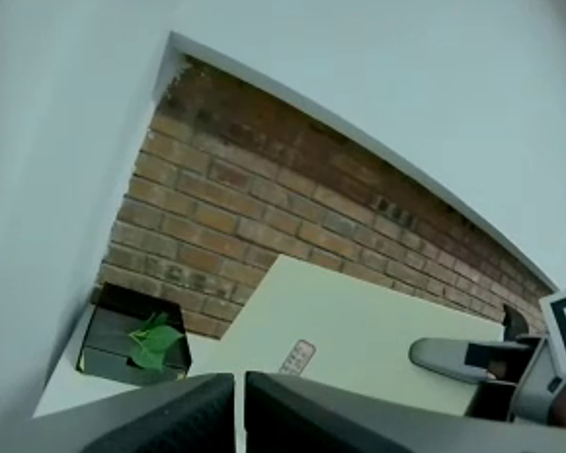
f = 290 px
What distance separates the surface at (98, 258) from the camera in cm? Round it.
71 centimeters.
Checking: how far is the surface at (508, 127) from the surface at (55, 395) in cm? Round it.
169 centimeters.
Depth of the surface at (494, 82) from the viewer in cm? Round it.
100 centimeters.
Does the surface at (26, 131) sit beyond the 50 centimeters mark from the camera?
Nope.
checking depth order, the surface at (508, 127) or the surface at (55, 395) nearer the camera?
The surface at (55, 395).
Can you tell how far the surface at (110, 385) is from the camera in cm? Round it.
54 centimeters.
